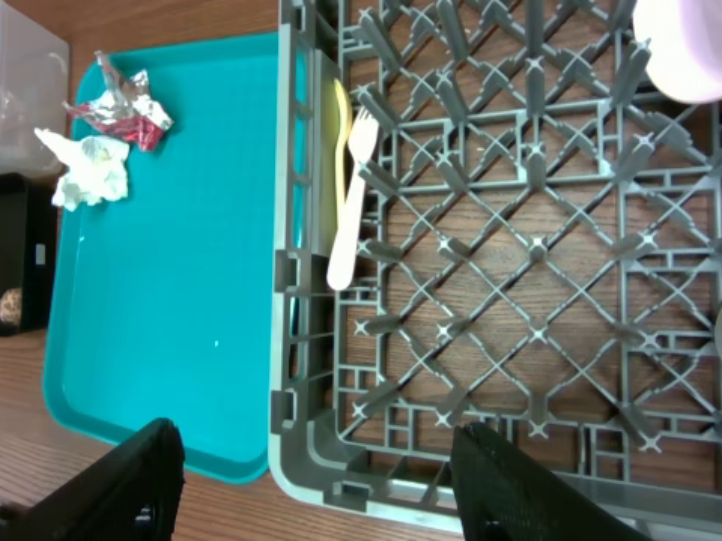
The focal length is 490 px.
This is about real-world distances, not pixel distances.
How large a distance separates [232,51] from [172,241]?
0.646ft

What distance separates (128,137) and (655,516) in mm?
526

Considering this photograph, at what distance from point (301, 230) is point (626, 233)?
8.80 inches

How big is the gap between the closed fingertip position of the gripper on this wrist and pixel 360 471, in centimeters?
29.6

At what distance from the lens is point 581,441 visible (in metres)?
0.34

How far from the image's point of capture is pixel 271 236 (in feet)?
1.46

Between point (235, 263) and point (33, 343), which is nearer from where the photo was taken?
point (235, 263)

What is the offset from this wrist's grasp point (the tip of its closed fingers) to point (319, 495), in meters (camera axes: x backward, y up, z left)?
(-0.214, -0.108, 0.018)

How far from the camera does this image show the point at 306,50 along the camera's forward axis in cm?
36.0

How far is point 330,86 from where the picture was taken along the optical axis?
38.6 cm

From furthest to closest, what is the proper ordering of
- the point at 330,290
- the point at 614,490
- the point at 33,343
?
the point at 33,343 → the point at 330,290 → the point at 614,490

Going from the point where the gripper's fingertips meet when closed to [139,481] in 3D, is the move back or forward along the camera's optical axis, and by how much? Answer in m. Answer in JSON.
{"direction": "back", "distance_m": 0.024}

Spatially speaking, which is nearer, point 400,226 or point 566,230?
point 566,230

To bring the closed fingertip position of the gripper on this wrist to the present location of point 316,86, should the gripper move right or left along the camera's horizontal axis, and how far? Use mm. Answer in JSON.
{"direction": "left", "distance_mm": 25}

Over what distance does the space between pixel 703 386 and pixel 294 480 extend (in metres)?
0.27

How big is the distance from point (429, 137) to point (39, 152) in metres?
0.43

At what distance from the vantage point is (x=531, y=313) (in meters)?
0.36

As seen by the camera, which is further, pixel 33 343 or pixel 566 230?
pixel 33 343

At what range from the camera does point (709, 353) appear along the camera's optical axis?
32.0 centimetres

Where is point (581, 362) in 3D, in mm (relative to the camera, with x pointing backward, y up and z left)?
(-350, -64, -151)

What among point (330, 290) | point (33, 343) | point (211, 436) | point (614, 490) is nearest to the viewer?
point (614, 490)

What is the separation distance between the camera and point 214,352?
1.501 feet

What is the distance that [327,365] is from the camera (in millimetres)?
393

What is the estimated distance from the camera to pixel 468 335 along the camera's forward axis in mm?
370

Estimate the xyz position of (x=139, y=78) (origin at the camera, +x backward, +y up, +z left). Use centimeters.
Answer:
(-48.8, 20.1, 23.2)

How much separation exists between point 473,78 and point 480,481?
0.36m

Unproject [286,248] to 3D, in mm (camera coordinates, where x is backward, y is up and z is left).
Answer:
(-333, 15, 52)
